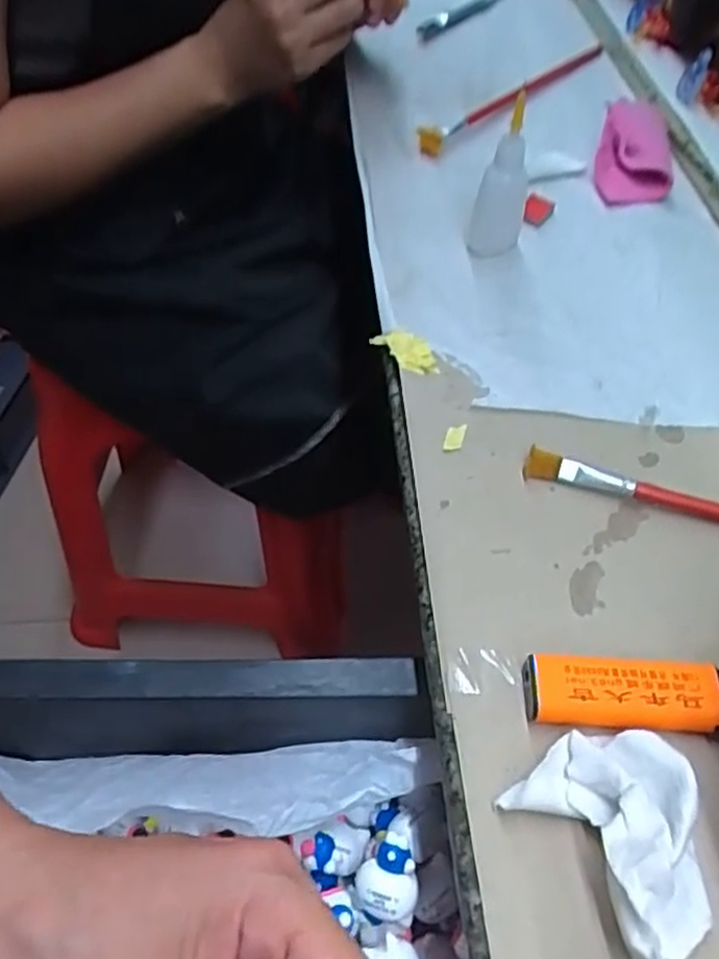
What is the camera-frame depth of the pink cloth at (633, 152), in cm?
51.6
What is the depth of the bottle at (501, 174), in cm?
42.5
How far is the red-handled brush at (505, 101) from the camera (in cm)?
58.0
